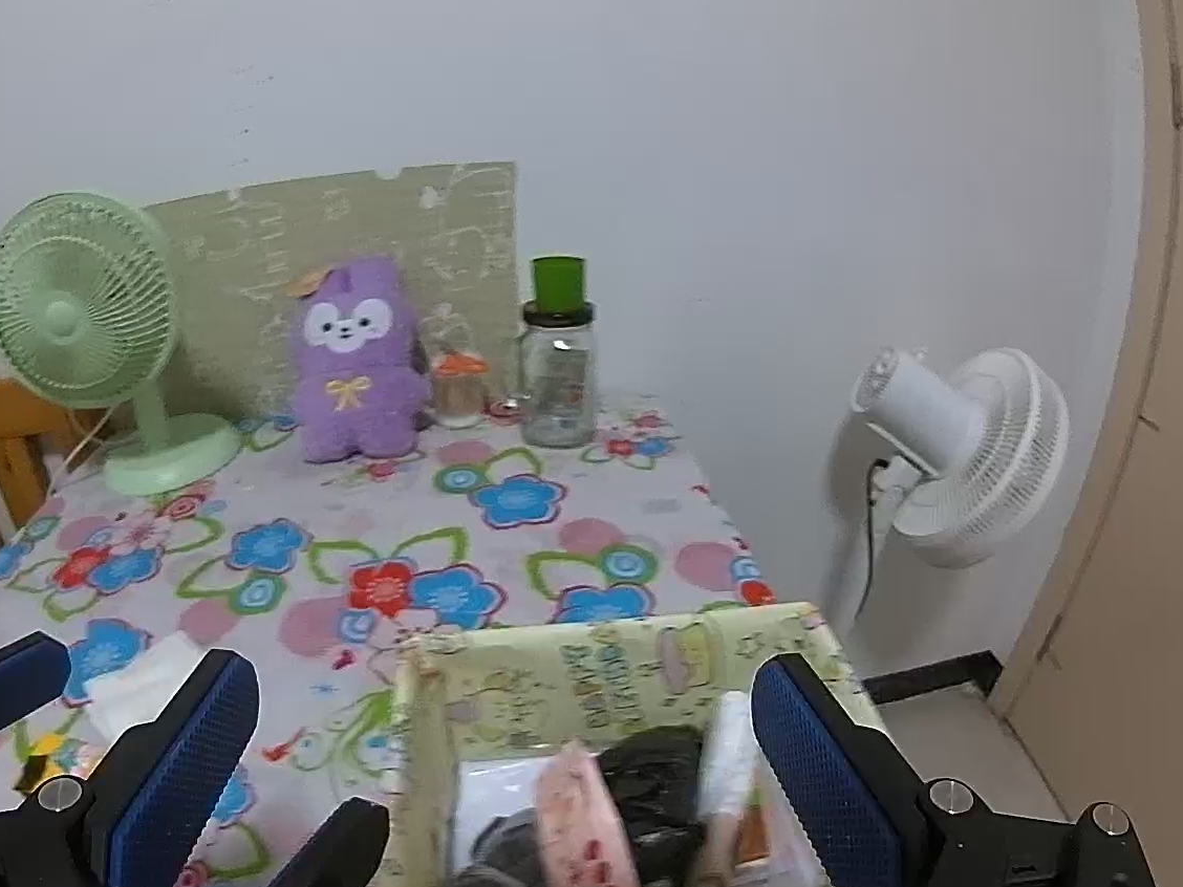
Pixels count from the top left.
### Taking the white floor fan as the fixed target, in which direction, right or left, must the yellow cartoon-print fabric bin at pixel (494, 691) travel within the frame?
(a) left (b) right
(b) right

### left or right: which way should the purple plush toy move to be centred horizontally in the shot?
(a) left (b) right
(b) right

### Which is it for the yellow cartoon-print fabric bin at pixel (494, 691) to reach the purple plush toy: farther from the camera, or closer to it?
(a) farther (b) closer
(a) farther

### With fingers that open to 20cm, is the purple plush toy narrow enough for the gripper to close around it?
(a) No (b) Yes
(b) Yes

### To place the yellow cartoon-print fabric bin at pixel (494, 691) at the white floor fan, would a person move it down or up in the picture?
(a) down (b) up
(b) up

### Which is it for the yellow cartoon-print fabric bin at pixel (494, 691) to reach the white floor fan: farther from the camera, or closer to it?
(a) farther (b) closer
(a) farther

### If the robot picked up the yellow cartoon-print fabric bin at pixel (494, 691), which way would it have to carry it in the image to reach the purple plush toy, down or up?
(a) down (b) up
(b) up

